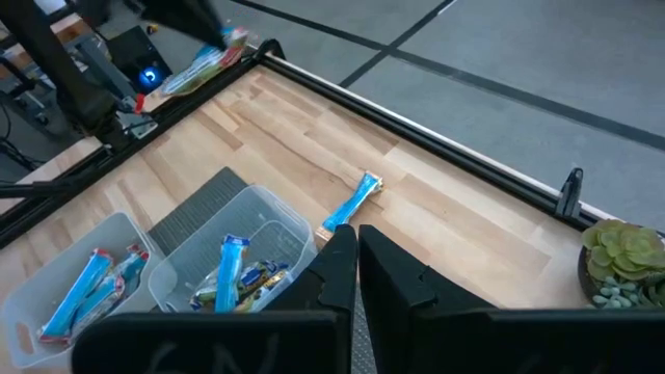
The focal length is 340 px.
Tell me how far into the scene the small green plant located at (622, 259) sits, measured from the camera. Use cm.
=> Roughly 32.8 centimetres from the viewpoint.
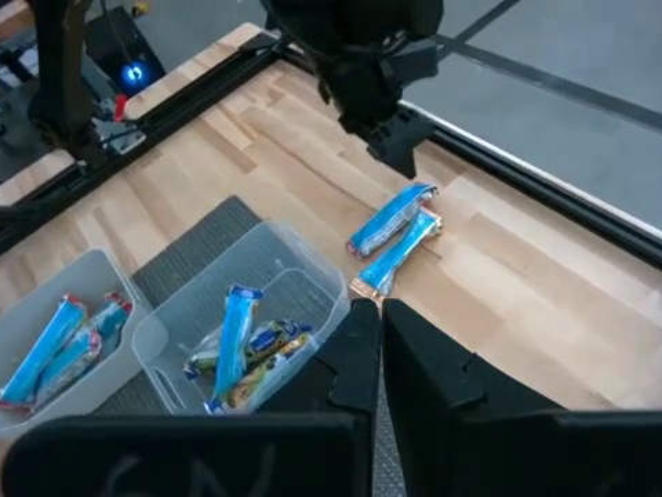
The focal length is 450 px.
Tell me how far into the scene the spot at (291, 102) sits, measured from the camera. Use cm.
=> Roughly 74.4 centimetres from the viewpoint.
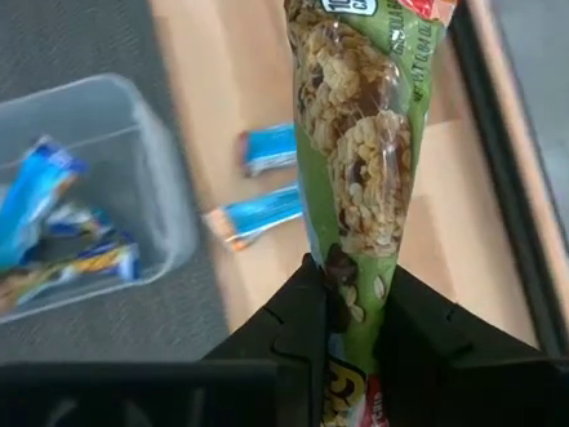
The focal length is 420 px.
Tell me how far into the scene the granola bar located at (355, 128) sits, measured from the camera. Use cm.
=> Roughly 8.1 centimetres from the viewpoint.
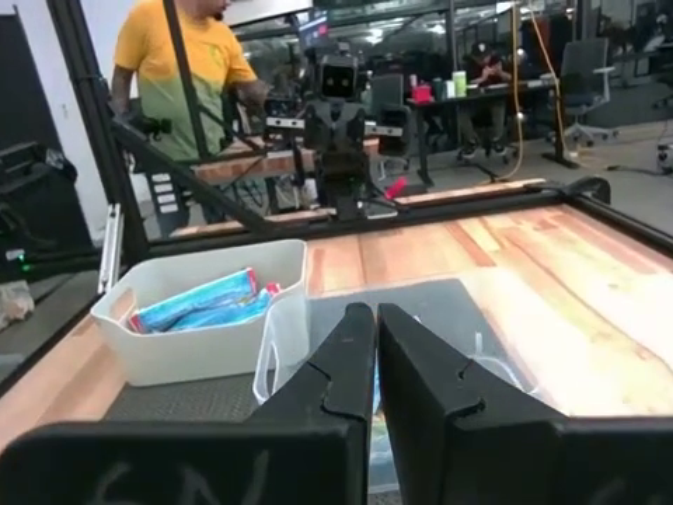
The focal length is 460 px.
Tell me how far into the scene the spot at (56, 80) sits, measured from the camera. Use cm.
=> Roughly 303.5 centimetres from the viewpoint.
